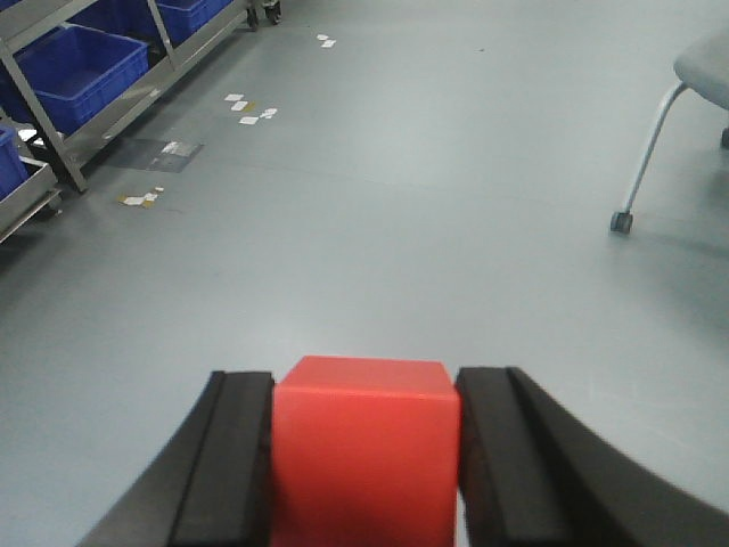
Question: Need the farther of the spot at pixel (360, 58) and the spot at pixel (382, 156) from the camera.
Answer: the spot at pixel (360, 58)

Question: Between the red block near (365, 449) and the spot at pixel (32, 512), which is at greater depth?
Answer: the spot at pixel (32, 512)

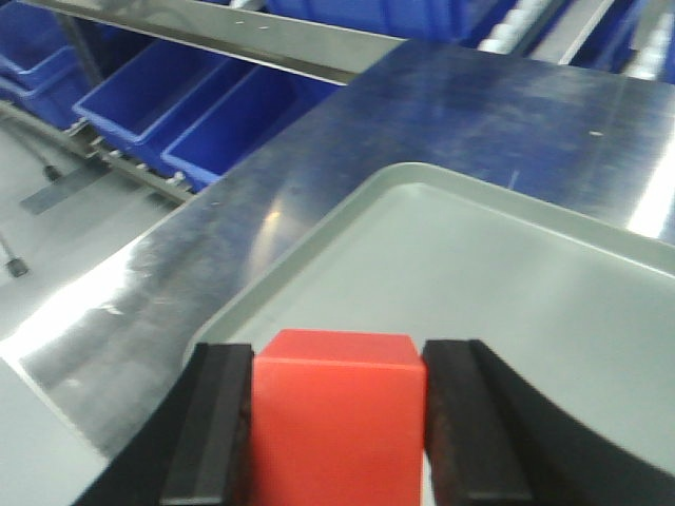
Question: Need the farther of the red block near (338, 416) and the grey tray near (506, 265) from the camera.
Answer: the grey tray

Question: Between the spot at pixel (24, 229) and the spot at pixel (628, 354), which is at greater depth?
Answer: the spot at pixel (24, 229)

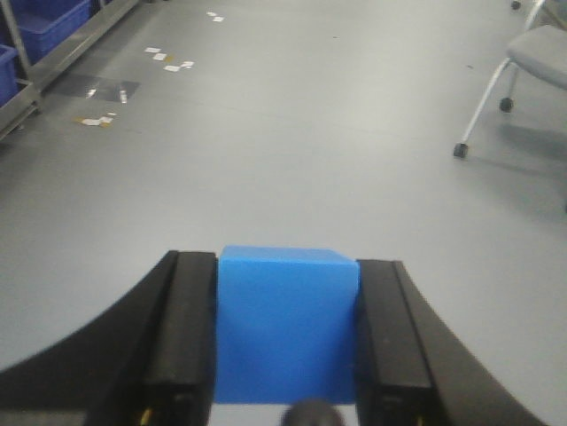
Question: Need the farther of the grey chair near (540, 53) and the spot at pixel (190, 31) from the camera.
Answer: the spot at pixel (190, 31)

Question: Between the spot at pixel (271, 304) and the spot at pixel (454, 195), which is at greater depth?
Answer: the spot at pixel (454, 195)

